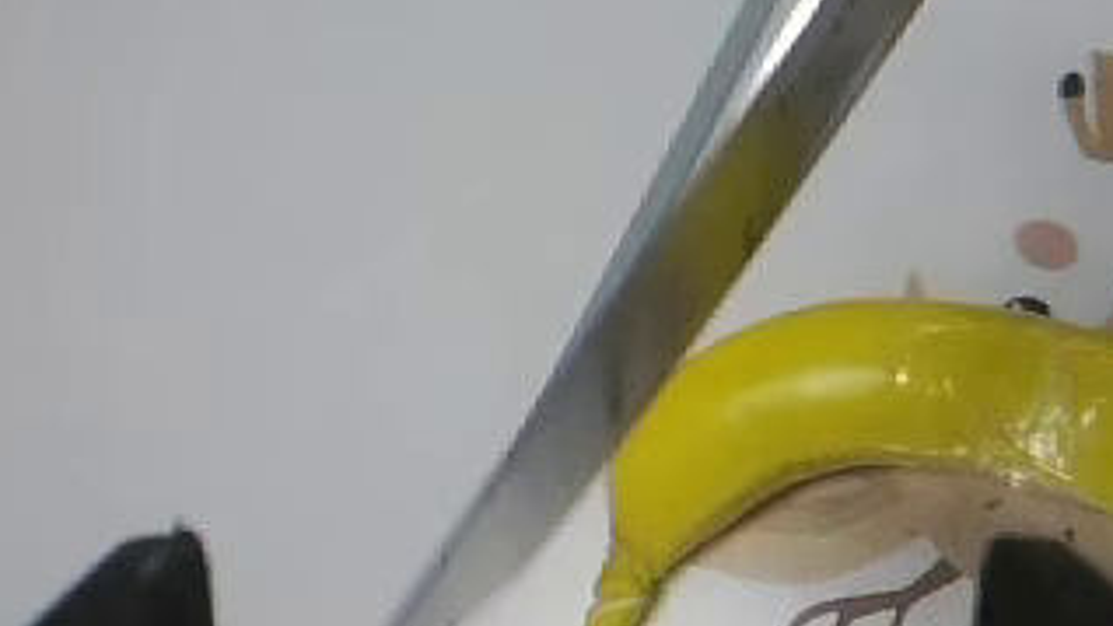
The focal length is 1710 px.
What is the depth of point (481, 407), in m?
0.409
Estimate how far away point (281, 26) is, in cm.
45.8
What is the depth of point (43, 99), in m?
0.479
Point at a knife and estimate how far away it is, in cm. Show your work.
Position in the image: (775, 96)
Edge pixels: (757, 0), (872, 73)
Span in pixels = sqrt((872 - 757)**2 + (73 - 0)**2) = 136 px
True span ~ 3.4 cm
Distance = focal length * true span / span in pixels = 1710 * 3.4 / 136 = 42.8 cm
